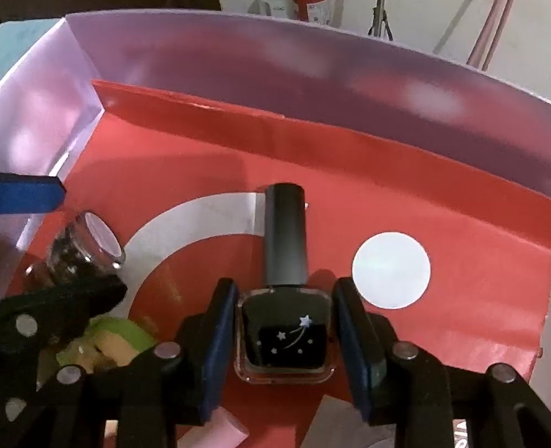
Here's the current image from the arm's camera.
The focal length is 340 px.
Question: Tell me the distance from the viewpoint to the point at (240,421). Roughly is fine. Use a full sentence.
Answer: The z-distance from the camera to the point at (240,421) is 12 centimetres.

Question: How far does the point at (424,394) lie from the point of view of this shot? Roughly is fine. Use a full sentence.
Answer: In this image, the depth of the point at (424,394) is roughly 6 centimetres.

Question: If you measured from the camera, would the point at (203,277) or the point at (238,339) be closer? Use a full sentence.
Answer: Checking the point at (203,277) against the point at (238,339), the one with less depth is the point at (238,339).

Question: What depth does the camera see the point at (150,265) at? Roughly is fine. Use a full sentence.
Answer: From the viewpoint of this photo, the point at (150,265) is 15 centimetres away.

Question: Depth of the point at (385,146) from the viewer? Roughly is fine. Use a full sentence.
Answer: The point at (385,146) lies at roughly 12 centimetres from the camera.

